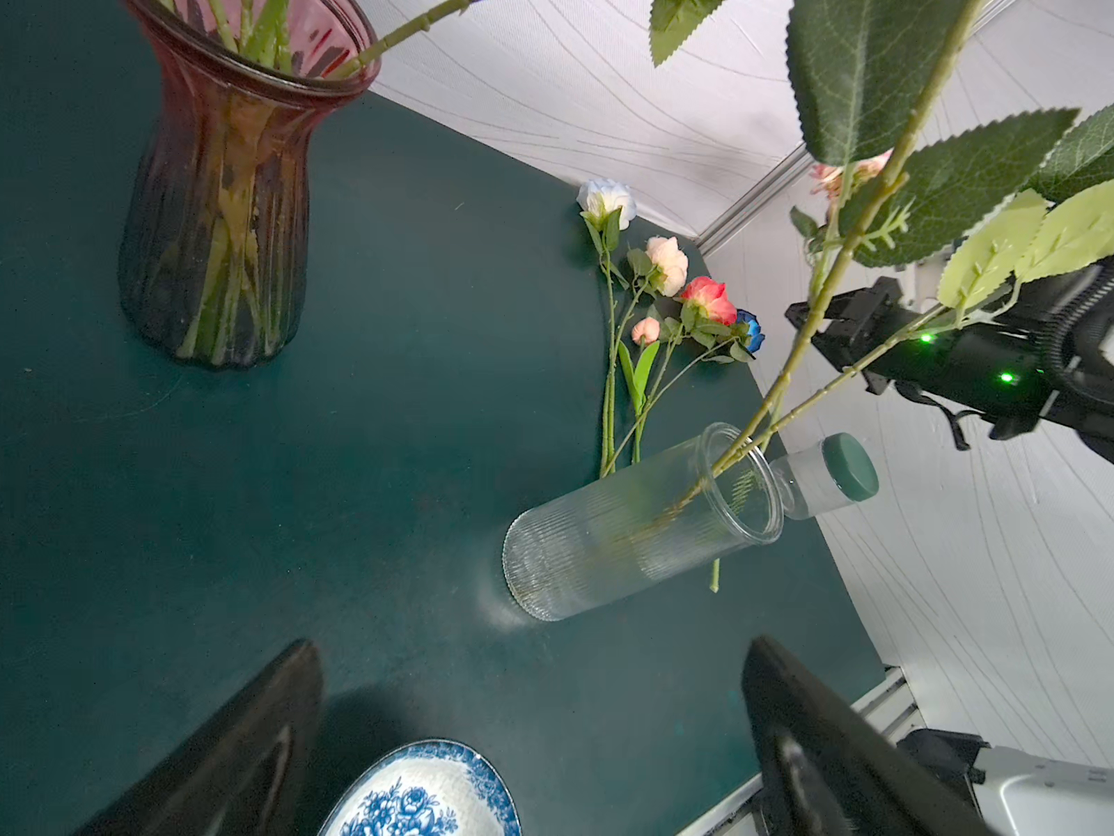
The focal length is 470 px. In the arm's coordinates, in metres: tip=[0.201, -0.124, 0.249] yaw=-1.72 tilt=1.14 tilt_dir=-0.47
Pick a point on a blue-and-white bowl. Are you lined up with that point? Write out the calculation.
Blue-and-white bowl: at (429, 791)
Spot straight below the gripper: (296, 706)
Gap right in the picture ~ 0.077 m
Gap up in the picture ~ -0.039 m
Picture right, in the arm's axes = (cos(yaw), sin(yaw)) = (cos(-1.72), sin(-1.72)) = (-0.149, -0.989)
Picture up, in the arm's axes = (-sin(yaw), cos(yaw)) = (0.989, -0.149)
Move = gap right * picture right + gap up * picture up = 0.077 * (-0.149, -0.989) + (-0.039) * (0.989, -0.149) = (-0.050, -0.070) m
Goal = tip + move = (0.201, -0.124) + (-0.050, -0.070) = (0.151, -0.194) m
Distance to move = sqrt((-0.050)**2 + (-0.070)**2) = 0.086 m
Lined up (within 0.02 m)? 0.086 >= 0.02, so no
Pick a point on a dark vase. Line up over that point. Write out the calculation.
Dark vase: at (211, 271)
Spot straight below the gripper: (296, 706)
Gap right in the picture ~ -0.108 m
Gap up in the picture ~ 0.192 m
Picture right, in the arm's axes = (cos(yaw), sin(yaw)) = (cos(-1.72), sin(-1.72)) = (-0.149, -0.989)
Picture up, in the arm's axes = (-sin(yaw), cos(yaw)) = (0.989, -0.149)
Move = gap right * picture right + gap up * picture up = -0.108 * (-0.149, -0.989) + 0.192 * (0.989, -0.149) = (0.206, 0.078) m
Goal = tip + move = (0.201, -0.124) + (0.206, 0.078) = (0.407, -0.046) m
Distance to move = sqrt(0.206**2 + 0.078**2) = 0.220 m
Already lined up (within 0.02 m)? 0.220 >= 0.02, so no
